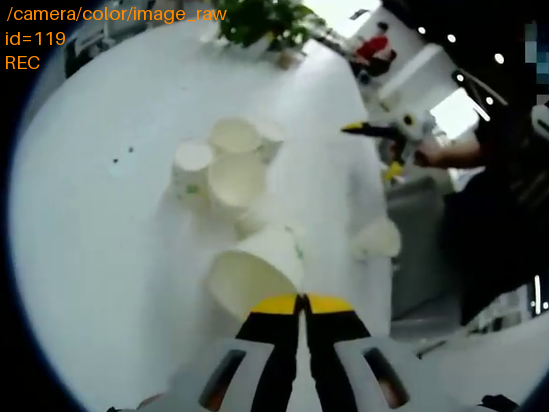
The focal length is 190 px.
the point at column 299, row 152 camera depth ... 40 cm
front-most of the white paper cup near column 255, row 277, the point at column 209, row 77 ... the white paper cup near column 255, row 277
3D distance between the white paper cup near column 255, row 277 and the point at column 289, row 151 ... 32 cm
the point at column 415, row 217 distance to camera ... 39 cm
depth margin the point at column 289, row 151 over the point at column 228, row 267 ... 27 cm
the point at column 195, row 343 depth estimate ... 18 cm
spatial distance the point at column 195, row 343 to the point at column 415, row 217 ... 54 cm
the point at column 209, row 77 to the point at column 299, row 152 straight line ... 33 cm
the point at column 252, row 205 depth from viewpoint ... 22 cm
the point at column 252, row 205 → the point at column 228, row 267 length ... 11 cm
